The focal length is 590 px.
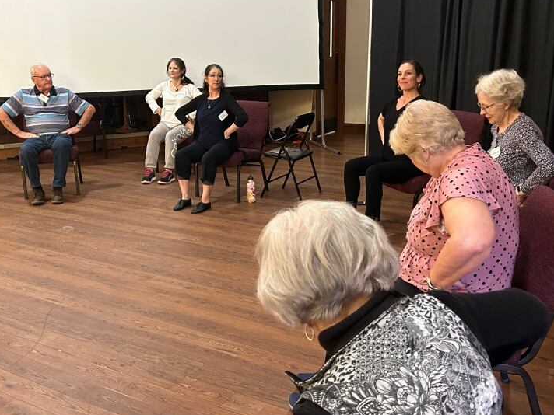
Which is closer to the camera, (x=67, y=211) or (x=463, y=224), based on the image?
(x=463, y=224)

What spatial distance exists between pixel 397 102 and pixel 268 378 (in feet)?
9.37

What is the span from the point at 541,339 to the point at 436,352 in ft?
3.39

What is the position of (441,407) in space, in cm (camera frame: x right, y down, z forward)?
(28, 34, 101)

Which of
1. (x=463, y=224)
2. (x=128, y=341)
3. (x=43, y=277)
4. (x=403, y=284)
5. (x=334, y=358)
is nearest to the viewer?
(x=334, y=358)

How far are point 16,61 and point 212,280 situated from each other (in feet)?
13.6

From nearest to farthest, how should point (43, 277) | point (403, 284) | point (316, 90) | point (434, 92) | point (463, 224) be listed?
1. point (463, 224)
2. point (403, 284)
3. point (43, 277)
4. point (434, 92)
5. point (316, 90)

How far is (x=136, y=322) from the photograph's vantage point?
2970 millimetres

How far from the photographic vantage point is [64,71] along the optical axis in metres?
6.51

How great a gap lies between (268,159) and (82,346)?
15.8ft

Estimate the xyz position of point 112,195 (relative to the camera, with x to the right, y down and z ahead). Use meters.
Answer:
(-1.54, -0.11, 5.53)

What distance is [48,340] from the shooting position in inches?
110

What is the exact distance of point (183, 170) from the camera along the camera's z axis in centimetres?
517

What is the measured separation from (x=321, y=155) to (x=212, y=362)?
519 cm

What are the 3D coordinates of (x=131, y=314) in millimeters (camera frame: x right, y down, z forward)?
(-751, 553, 3056)

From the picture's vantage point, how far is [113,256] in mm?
3899

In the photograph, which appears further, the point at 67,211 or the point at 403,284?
the point at 67,211

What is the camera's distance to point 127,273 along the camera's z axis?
361cm

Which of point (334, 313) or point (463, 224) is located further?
point (463, 224)

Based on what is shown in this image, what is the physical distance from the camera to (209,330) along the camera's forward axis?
113 inches

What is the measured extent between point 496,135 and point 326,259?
105 inches

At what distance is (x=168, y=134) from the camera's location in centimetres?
620

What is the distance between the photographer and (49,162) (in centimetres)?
551
